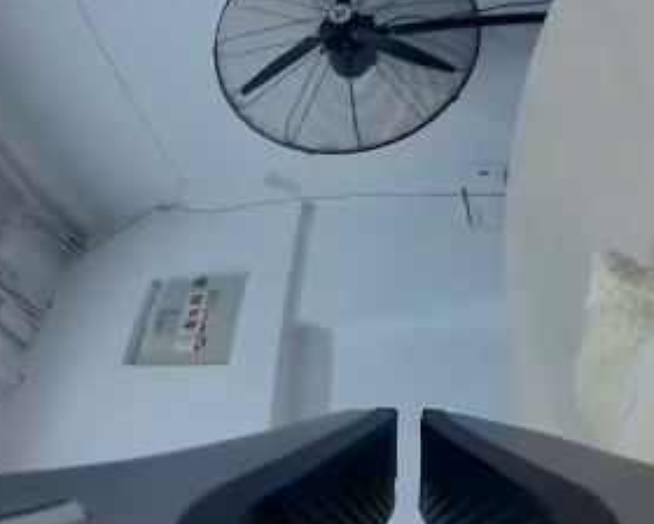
Of point (503, 59) and point (246, 223), the more distant from the viewpoint is point (246, 223).
The 3D distance between point (281, 279) and point (503, 59) comes to 4 feet.
Between point (96, 188) and point (358, 218), the one closer to the camera is point (358, 218).
